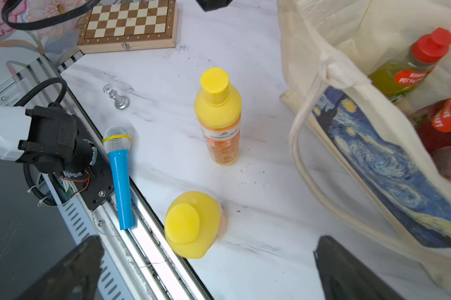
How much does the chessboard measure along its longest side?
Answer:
24.5cm.
